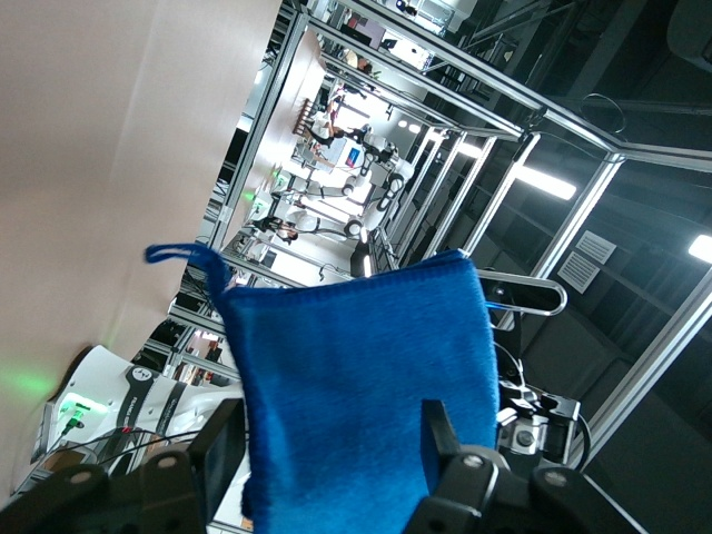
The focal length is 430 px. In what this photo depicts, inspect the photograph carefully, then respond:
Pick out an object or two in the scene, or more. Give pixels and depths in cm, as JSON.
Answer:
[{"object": "cloth", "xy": [367, 379], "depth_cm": 16.6}]

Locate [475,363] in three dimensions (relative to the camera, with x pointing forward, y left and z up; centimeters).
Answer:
(18.0, -4.9, -3.8)

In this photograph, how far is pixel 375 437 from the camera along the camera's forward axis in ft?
0.541

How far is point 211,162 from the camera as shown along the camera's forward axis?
123.6 cm

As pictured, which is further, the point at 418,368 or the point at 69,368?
the point at 69,368

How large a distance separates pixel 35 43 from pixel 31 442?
2.342 feet

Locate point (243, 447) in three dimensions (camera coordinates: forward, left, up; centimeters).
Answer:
(15.7, 4.2, -6.4)

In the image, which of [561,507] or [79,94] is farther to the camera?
[79,94]

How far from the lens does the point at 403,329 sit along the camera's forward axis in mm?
172

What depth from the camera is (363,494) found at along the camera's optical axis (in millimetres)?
162

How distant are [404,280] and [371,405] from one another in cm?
5.1

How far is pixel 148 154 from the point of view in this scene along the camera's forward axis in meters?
0.760

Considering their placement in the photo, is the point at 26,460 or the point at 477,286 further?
the point at 26,460

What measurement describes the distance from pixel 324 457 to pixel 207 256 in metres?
0.085

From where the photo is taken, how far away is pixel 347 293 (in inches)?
6.58

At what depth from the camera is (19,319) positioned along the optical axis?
0.565 meters

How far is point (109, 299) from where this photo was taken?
87.5 cm

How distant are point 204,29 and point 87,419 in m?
0.767
